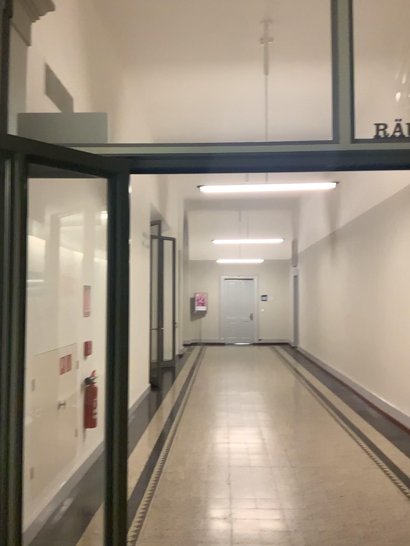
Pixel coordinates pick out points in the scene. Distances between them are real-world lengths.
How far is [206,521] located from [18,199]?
302 cm

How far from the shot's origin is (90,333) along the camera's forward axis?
1916 millimetres

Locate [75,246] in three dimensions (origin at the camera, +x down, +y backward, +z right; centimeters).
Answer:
(-9, -180, -44)

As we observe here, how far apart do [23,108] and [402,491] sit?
4031 mm

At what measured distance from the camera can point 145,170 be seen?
193 cm

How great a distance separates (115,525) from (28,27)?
6.81 feet

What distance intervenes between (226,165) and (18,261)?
2.80 feet

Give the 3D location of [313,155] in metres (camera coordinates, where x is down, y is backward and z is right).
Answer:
(-0.45, -1.98, 0.41)

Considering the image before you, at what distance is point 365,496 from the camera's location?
165 inches

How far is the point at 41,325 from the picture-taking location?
1634 millimetres

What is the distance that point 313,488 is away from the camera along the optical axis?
14.2 ft

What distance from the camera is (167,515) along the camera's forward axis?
12.7ft

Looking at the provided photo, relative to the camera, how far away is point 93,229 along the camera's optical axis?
1.86m

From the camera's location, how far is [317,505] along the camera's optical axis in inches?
158

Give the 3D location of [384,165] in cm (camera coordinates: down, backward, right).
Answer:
(-41, -198, 68)

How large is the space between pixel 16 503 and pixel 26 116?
54.0 inches

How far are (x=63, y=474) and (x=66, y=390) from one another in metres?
0.27

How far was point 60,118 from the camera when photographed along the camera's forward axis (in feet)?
6.81
